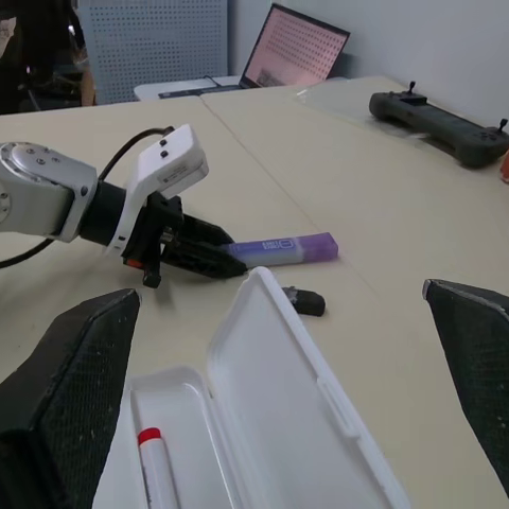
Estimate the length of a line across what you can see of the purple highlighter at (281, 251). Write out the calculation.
Actual size ≈ 9.9 cm
Opposite edges: (234, 257), (337, 245)
Size in pixels = √((337 − 234)² + (257 − 245)²) = 104 px
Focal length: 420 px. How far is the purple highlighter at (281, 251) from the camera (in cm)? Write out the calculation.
Distance from the camera = focal length × actual size ÷ size in pixels = 420 × 9.9 ÷ 104 = 40.0 cm
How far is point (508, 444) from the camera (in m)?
0.072
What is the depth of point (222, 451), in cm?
25.7
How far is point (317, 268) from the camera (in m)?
0.387
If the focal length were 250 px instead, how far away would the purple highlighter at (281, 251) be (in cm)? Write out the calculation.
Distance from the camera = focal length × actual size ÷ size in pixels = 250 × 9.9 ÷ 104 = 23.8 cm
